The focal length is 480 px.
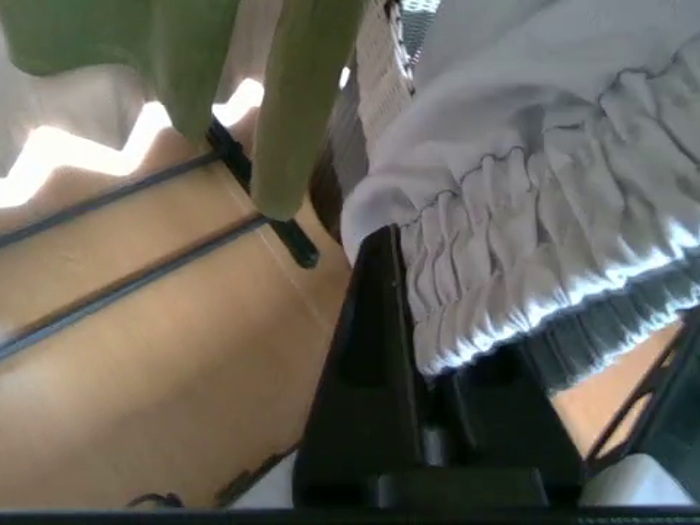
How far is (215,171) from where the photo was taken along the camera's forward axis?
920 mm

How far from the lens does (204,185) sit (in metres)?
0.904

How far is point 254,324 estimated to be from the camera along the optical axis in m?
0.826

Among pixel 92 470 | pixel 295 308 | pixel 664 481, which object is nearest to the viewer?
pixel 664 481

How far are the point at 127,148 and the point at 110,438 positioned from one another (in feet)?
1.640

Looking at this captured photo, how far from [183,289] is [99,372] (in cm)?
17.3

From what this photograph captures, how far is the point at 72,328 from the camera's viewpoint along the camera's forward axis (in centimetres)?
74.1

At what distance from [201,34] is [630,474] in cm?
46.1

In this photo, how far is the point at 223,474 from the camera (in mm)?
718

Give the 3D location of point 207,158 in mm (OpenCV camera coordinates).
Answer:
(-269, -199, 929)

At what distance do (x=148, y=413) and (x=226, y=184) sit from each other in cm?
42.5

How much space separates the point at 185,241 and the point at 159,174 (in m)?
0.144

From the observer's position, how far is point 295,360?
2.699 feet

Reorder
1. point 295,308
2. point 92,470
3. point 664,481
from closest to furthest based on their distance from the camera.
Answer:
point 664,481 < point 92,470 < point 295,308

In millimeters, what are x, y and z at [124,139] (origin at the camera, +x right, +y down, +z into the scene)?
(-397, -218, 870)

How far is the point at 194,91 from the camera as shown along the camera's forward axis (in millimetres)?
464

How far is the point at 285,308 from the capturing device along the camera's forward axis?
85.6cm

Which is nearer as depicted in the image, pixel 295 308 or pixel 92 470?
pixel 92 470

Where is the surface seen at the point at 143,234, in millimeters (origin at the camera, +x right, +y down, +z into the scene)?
(-350, -49, 838)

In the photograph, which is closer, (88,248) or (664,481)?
(664,481)

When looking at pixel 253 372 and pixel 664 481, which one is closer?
pixel 664 481

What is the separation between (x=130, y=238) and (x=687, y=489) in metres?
0.812

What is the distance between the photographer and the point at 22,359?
706 millimetres
